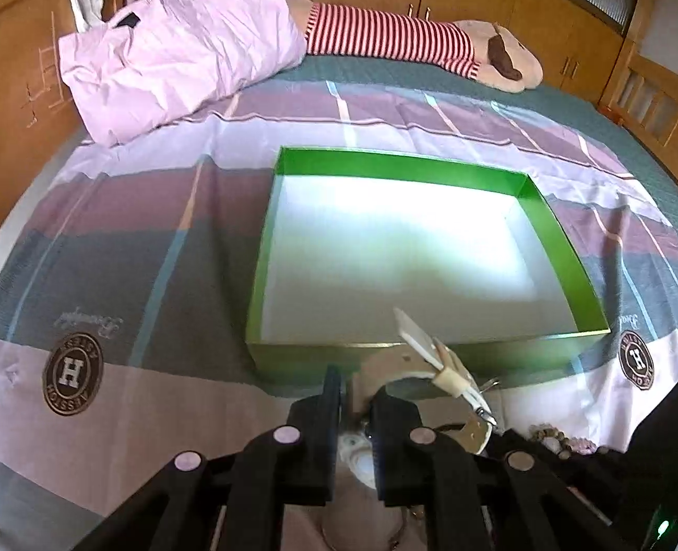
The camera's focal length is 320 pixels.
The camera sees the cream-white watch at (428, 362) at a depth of 10.8 cm.
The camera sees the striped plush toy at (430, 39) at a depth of 75.9 cm.
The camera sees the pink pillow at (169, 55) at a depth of 41.2 cm.
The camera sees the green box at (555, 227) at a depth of 26.9 cm.
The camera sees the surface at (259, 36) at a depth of 52.9 cm.
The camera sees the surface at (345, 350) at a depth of 17.9 cm.
